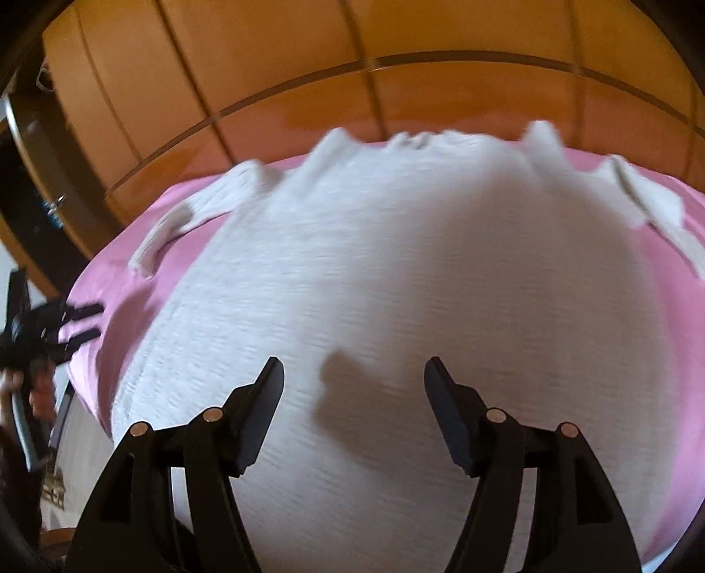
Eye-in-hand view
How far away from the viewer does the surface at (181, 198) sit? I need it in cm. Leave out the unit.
59.9

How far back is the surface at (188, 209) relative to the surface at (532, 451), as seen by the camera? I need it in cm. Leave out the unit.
37.5

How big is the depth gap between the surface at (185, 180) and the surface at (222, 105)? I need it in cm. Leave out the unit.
20.6

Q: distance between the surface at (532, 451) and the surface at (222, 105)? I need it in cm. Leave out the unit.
71.4

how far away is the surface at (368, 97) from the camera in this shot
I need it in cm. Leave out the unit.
39.8

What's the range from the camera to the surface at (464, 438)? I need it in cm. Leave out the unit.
7.1

